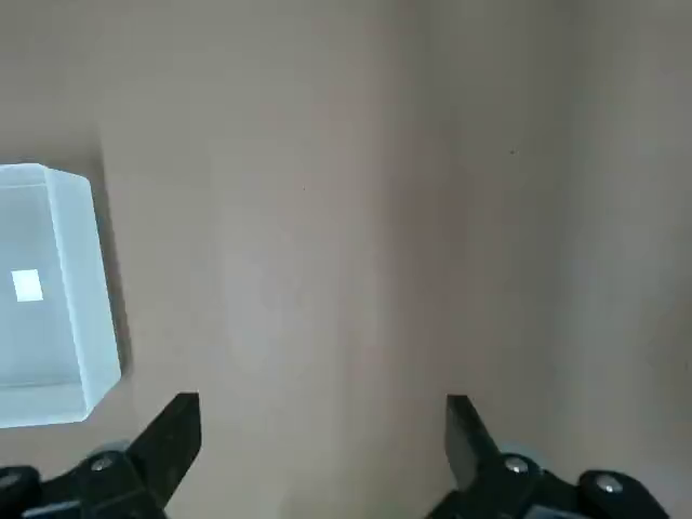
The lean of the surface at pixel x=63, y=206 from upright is 6°.
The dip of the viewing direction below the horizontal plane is 82°.
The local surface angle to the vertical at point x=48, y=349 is 90°.
